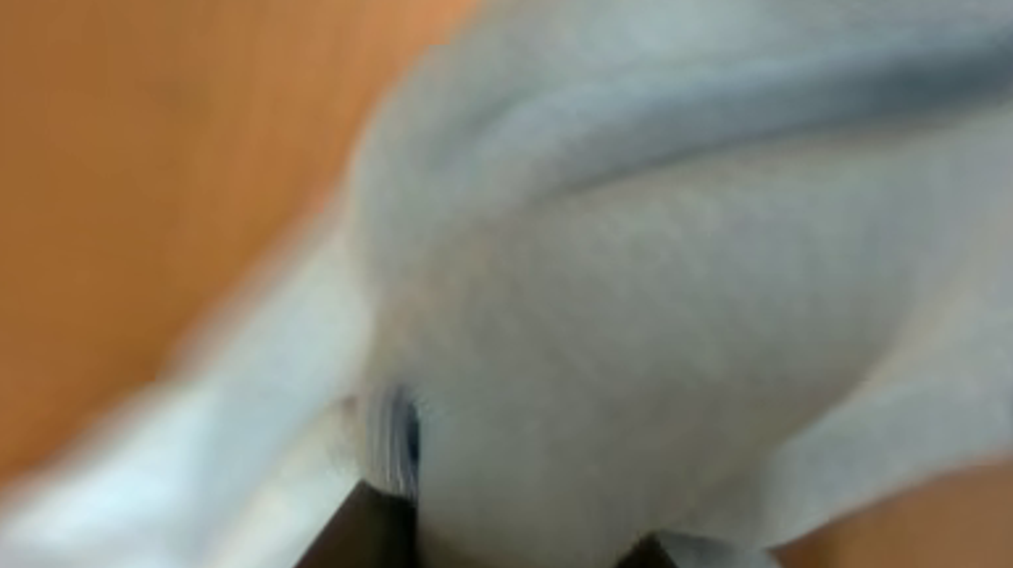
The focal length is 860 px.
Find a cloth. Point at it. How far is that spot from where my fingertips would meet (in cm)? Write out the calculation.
Where the fingertips would meet: at (483, 491), depth ~ 9.5 cm
Cloth: at (827, 132), depth ~ 12.4 cm
Ahead = object depth - fingertip depth = 12.4 - 9.5 = 2.9 cm
Right of the fingertips ~ 5.0 cm
Down from the fingertips ~ -4.1 cm
Total distance = sqrt(ahead**2 + right**2 + down**2) = sqrt(2.9**2 + 5.0**2 + (-4.1)**2) = 7.1 cm
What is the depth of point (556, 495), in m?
0.08
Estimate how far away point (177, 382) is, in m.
0.19
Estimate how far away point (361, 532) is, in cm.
7.0
